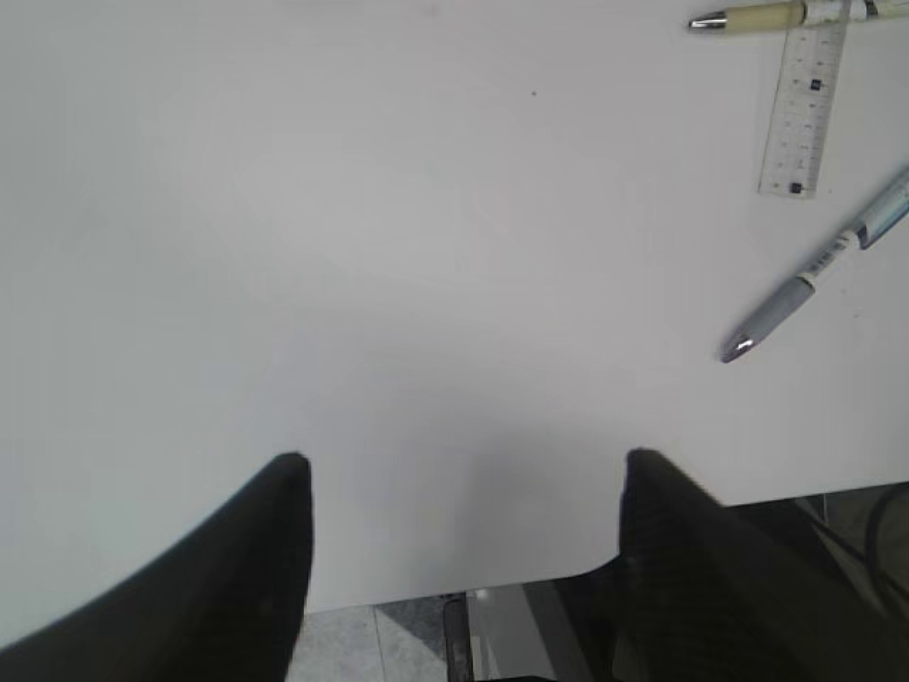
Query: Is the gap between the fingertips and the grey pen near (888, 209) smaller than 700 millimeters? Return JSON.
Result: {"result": true}
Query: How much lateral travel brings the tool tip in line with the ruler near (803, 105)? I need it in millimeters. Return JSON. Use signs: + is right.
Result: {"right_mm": 170}
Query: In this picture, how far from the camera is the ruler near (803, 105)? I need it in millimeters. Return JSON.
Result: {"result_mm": 352}
